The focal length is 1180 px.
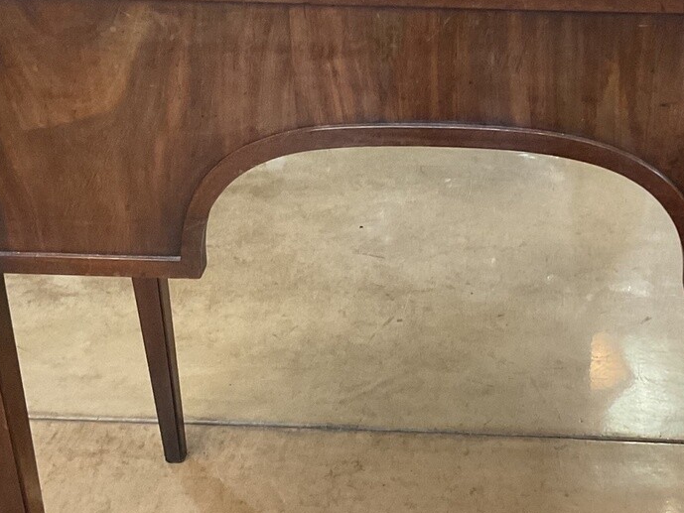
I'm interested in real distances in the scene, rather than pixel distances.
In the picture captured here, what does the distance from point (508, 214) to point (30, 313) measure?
0.83 metres

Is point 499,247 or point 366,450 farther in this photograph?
point 499,247

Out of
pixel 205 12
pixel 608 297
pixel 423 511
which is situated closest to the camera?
pixel 205 12

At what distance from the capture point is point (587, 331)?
176 centimetres

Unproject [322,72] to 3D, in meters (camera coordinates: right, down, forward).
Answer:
(-0.01, -0.13, 0.83)

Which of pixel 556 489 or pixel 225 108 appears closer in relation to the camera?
pixel 225 108

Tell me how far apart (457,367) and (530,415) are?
0.49 ft

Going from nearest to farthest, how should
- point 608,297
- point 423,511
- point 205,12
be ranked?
point 205,12
point 423,511
point 608,297

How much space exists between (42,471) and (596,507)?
0.70 m

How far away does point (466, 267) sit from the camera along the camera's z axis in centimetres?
194

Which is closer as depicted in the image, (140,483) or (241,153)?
(241,153)

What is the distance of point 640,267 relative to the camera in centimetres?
192

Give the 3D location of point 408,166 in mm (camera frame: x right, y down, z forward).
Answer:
(132, -177, 2311)

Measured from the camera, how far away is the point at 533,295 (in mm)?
1860

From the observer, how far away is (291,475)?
1.51 m

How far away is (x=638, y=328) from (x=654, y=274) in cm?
17

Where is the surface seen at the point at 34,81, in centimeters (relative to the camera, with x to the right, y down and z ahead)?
(-22, -13, 87)

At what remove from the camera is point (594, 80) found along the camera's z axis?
2.63 ft

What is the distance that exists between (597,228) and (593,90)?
127 centimetres

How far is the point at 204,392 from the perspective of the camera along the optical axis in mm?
1682

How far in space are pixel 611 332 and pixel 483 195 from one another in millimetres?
506

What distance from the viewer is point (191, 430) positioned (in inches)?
63.3

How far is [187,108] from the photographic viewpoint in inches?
34.0
